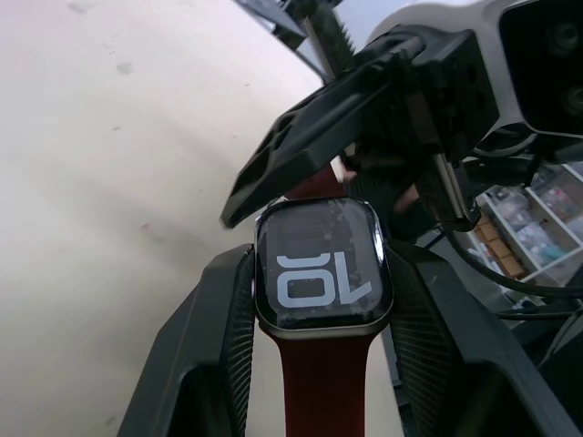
- Depth reading at the spot at pixel (297, 399)? Measure in millimeters. A rough figure will do. Say it as you would aloud.
- Eighty-seven millimetres.
- Depth reading at the spot at pixel (365, 63)? Measure in millimeters. A rough figure will do. Say it as you would aloud.
- One hundred fifteen millimetres.
- Depth reading at the spot at pixel (310, 135)? Measure in millimeters. A rough figure will do. Say it as you would aloud.
- Ninety-nine millimetres.
- Depth reading at the spot at pixel (404, 54)? Measure in millimeters. A rough figure will do. Say it as you would aloud.
- One hundred nine millimetres.
- Depth reading at the spot at pixel (367, 294)? Measure in millimeters. A rough figure will do. Say it as you would aloud.
- Eighty-two millimetres.
- Depth reading at the spot at pixel (239, 385)? Measure in millimeters. A rough figure will do. Say it as you would aloud.
- Sixty-eight millimetres.
- If I'm looking through this camera, how far away is the spot at pixel (108, 229)? Measure in millimeters. A rough figure will do. Say it as you would aloud.
- One hundred forty-seven millimetres.
- What's the length of the vector from the spot at pixel (365, 63) to the spot at pixel (367, 294)? Measure in millimeters. A rough figure will do. Say it as you would aloud.
- Seventy-six millimetres.
